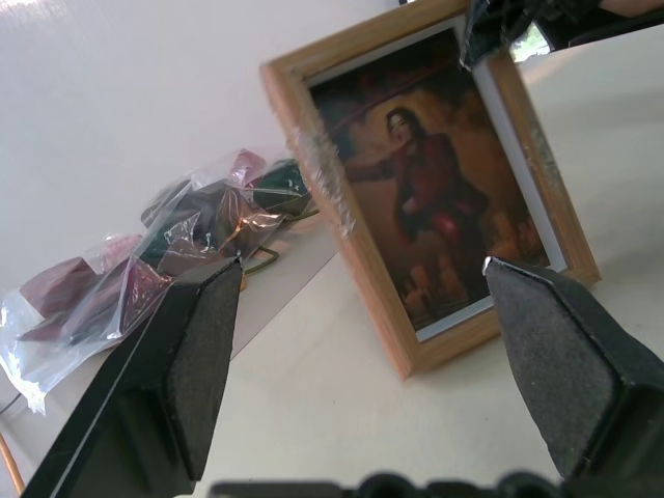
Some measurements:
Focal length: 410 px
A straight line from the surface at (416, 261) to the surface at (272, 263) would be 19.5 cm long.
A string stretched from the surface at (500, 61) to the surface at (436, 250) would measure 10.2 cm.
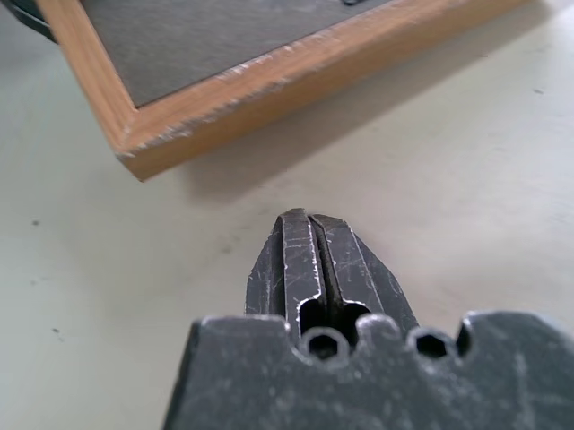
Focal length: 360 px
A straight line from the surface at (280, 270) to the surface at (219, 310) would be 4.1 cm long.
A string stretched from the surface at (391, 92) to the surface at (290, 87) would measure 4.5 cm.
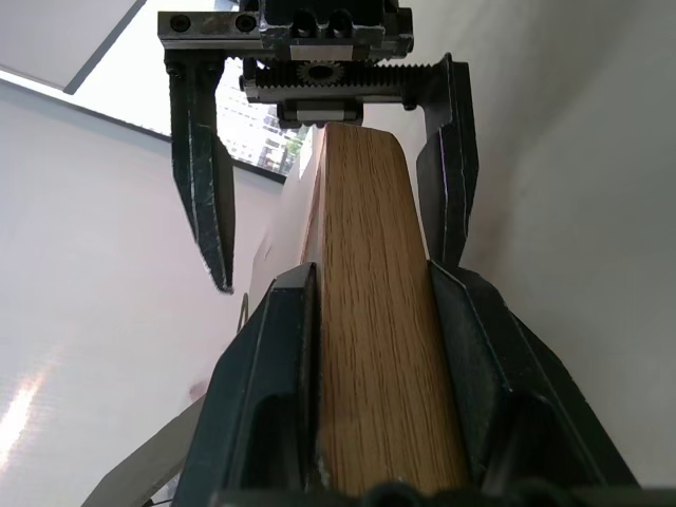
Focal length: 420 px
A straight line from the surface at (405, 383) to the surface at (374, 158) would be 6.4 cm long.
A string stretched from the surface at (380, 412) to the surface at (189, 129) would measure 10.3 cm.
